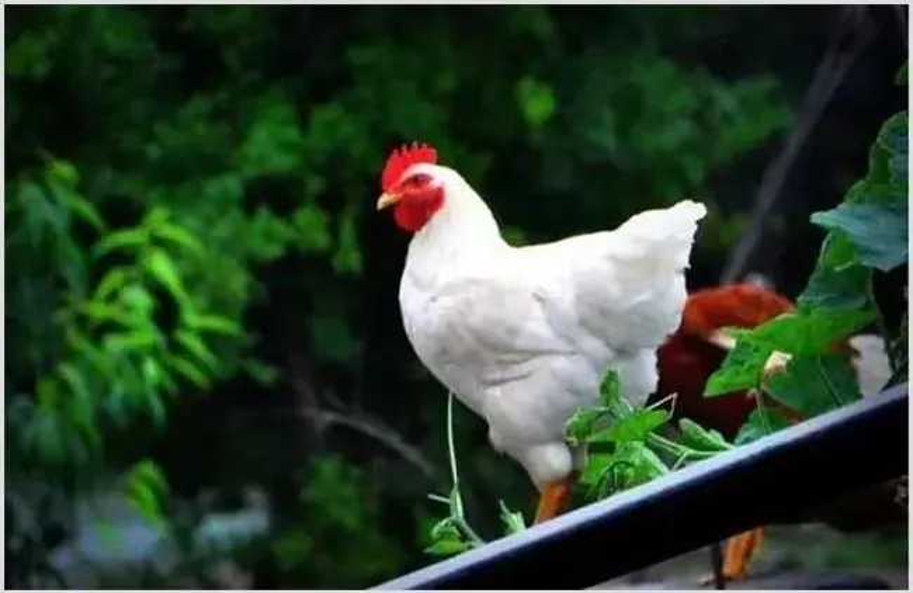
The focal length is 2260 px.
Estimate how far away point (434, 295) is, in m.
2.335
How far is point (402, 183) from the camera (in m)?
2.404
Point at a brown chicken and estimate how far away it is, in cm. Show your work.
Position in the image: (738, 406)
Endpoints: (732, 578), (740, 283)
Span in pixels = √((740 - 732)² + (578 - 283)²) = 295 px
True span ≈ 32.0 cm
Distance from the camera = focal length · true span / span in pixels = 2260 · 32.0 / 295 = 245.2 cm
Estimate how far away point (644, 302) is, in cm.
229.2
